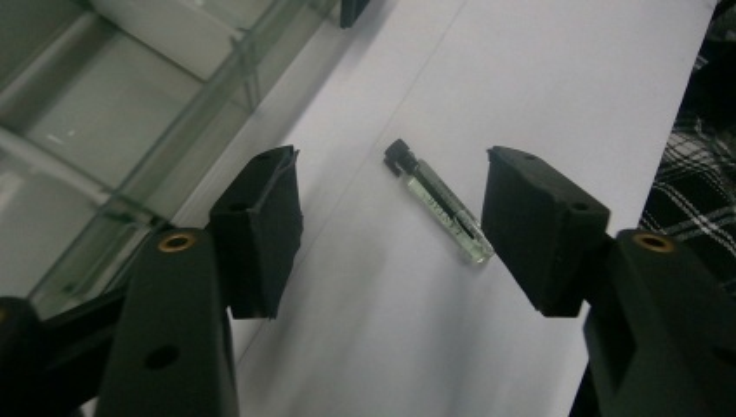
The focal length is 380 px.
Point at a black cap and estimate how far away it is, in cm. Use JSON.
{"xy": [400, 160], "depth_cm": 13.4}
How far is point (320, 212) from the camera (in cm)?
13.0
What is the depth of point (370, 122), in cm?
14.0
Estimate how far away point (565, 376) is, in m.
0.136
